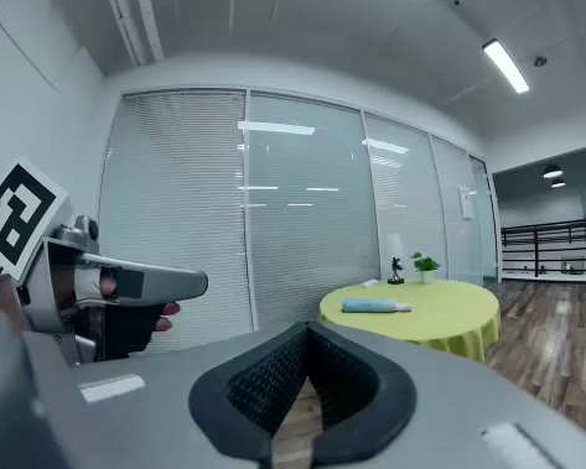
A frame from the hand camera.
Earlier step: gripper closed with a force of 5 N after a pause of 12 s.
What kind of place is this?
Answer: It looks like an indoor office space with glass partitions and blinds.
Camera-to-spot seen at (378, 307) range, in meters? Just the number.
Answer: 0.812
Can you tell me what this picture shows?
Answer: A gripper's view of a room with a round table under a yellow-green cloth, holding a light blue cylindrical item, a small potted plant and a lamp with a dark figure-like base, while a hand holds another gripper device on the left.
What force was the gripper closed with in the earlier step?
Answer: The gripper was closed with a force of 5 N.
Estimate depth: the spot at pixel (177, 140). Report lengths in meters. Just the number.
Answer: 1.177
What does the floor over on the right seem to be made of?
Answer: Wood or wood-look planks
